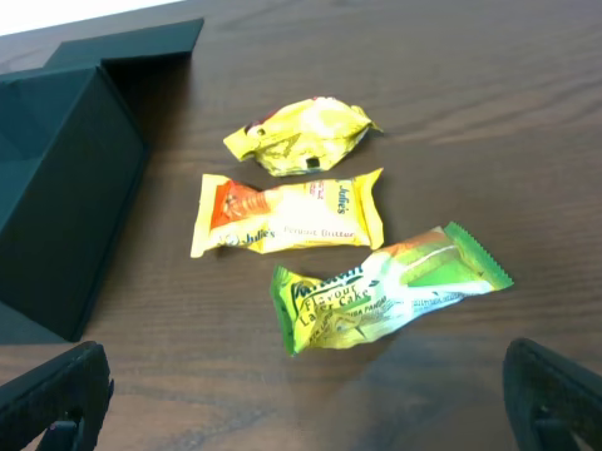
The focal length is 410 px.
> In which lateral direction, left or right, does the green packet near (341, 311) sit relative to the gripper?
The answer is right.
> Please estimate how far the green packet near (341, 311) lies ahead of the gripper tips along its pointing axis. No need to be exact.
It's 9 centimeters.
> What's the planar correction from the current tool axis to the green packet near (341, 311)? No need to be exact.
Move 2 centimeters right and 5 centimeters down.
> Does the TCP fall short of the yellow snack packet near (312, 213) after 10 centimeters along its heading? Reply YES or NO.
YES.
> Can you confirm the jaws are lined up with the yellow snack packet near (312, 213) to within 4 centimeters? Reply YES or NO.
YES.
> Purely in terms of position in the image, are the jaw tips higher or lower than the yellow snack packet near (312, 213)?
The jaw tips are lower in the image.
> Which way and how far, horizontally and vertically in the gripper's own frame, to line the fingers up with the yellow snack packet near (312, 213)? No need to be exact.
Shift 1 centimeter right and 3 centimeters down.
